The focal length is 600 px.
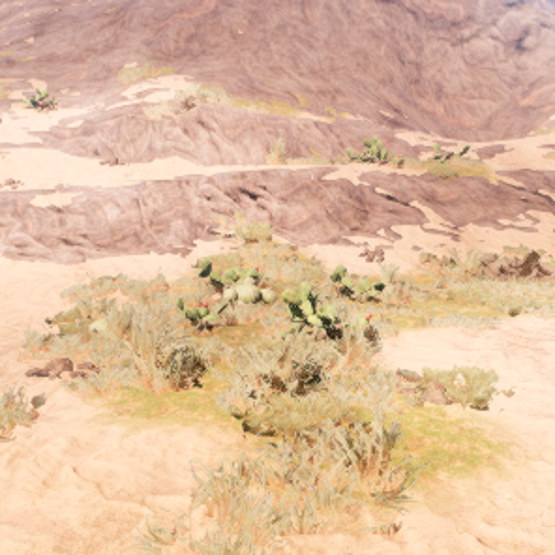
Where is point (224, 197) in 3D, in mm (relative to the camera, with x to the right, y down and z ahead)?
(-867, -1291, 10678)

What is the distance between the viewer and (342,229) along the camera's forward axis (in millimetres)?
10249

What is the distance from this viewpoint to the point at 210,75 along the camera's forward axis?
1622 centimetres

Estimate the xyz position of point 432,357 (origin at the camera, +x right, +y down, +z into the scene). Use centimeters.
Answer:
(127, 66, 478)

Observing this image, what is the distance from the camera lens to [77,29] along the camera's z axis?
19.2 m

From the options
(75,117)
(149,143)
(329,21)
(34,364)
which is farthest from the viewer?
(329,21)

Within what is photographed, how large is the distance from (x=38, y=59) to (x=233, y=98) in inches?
260

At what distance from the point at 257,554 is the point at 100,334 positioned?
12.3 feet

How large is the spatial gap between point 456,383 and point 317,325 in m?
1.64

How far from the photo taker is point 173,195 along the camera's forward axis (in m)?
10.7

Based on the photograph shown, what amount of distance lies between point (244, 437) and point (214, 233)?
7085 mm

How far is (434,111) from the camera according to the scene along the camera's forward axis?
1888 cm

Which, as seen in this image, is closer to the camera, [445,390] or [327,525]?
[327,525]

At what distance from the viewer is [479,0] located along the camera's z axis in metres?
21.4

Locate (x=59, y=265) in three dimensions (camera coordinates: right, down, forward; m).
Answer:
(-3.21, -0.11, 9.39)

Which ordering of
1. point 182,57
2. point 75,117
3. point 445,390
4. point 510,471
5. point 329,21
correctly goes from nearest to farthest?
point 510,471 → point 445,390 → point 75,117 → point 182,57 → point 329,21

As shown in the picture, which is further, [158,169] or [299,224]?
[158,169]

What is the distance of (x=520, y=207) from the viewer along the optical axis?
11.5 m

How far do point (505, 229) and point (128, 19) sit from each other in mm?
13302

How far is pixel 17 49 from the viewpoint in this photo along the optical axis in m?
19.1

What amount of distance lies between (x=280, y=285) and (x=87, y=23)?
14851 millimetres

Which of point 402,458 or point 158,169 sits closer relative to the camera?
point 402,458

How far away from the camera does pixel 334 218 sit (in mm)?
10463
